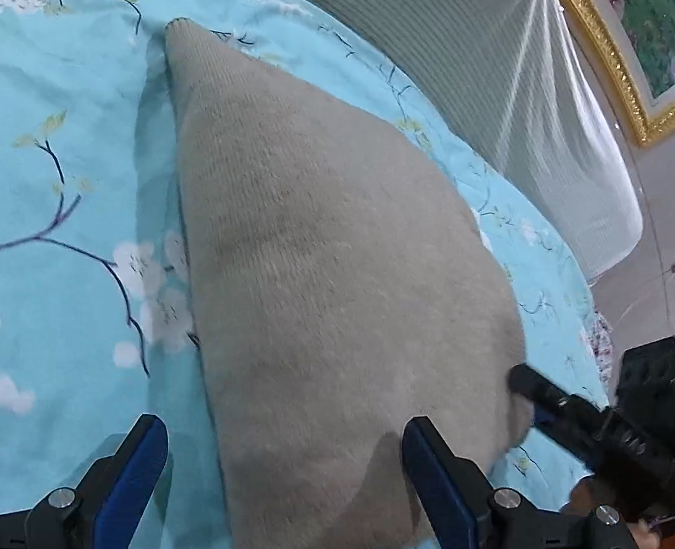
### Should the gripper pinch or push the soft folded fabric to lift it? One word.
Pinch

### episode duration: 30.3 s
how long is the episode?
30.3 s

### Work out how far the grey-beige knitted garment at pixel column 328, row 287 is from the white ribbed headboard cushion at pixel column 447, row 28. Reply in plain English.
My estimate is 22.3 inches.

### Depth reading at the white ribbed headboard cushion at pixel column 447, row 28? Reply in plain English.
I'd say 19.6 inches.

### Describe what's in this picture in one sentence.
A gripper with dark blue pads is over a folded grey-beige cloth item lying on a light blue floral sheet, with a second black gripper at the right.

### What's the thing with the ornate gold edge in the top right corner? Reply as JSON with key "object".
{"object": "picture frame"}

